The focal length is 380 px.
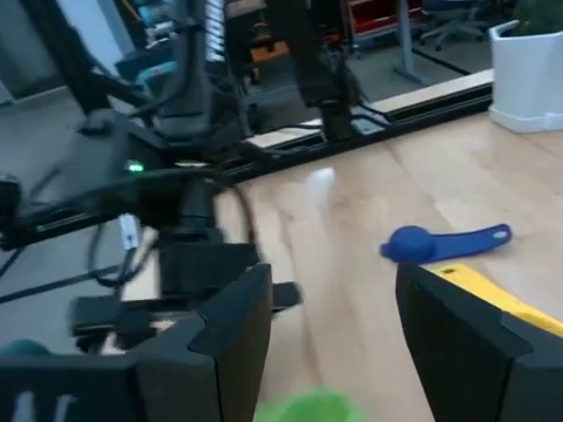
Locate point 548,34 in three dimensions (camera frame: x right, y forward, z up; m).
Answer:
(0.353, 0.485, 0.234)

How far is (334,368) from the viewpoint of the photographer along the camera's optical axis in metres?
0.328

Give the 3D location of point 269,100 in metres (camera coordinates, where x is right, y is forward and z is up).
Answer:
(-0.094, 2.990, 0.868)

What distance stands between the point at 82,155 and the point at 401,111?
0.553m

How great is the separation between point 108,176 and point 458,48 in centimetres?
396.9

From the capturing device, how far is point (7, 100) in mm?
5129

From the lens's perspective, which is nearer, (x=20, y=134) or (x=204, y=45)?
(x=204, y=45)

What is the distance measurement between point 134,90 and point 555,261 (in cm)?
58.1

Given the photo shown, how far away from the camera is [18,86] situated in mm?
5054

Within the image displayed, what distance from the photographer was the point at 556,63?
0.478 meters

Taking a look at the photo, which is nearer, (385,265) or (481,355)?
(481,355)

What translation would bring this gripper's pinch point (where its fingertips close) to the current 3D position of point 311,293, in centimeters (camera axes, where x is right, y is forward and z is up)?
(1.8, 29.9, -7.0)

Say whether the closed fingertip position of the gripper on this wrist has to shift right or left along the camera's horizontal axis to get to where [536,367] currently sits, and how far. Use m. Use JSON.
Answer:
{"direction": "right", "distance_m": 0.021}

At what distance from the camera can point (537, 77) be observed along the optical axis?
0.496 meters

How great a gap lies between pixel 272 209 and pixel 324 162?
139mm

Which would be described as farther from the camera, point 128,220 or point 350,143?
point 350,143

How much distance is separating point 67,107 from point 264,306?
5624 millimetres

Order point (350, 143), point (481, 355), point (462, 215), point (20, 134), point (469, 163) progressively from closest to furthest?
point (481, 355)
point (462, 215)
point (469, 163)
point (350, 143)
point (20, 134)

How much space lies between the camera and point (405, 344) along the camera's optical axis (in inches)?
12.93

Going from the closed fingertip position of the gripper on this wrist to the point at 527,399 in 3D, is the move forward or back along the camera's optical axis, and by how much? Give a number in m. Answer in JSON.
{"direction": "back", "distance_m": 0.056}

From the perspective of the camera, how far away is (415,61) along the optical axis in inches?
138.55

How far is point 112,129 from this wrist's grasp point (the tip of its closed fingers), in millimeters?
228

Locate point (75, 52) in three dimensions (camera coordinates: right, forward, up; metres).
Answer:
(-0.283, 0.532, 0.219)

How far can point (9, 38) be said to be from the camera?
484.1 cm

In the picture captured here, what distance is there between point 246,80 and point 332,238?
2866 mm

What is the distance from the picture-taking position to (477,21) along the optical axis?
3634mm

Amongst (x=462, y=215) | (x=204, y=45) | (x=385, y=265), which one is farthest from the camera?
(x=462, y=215)
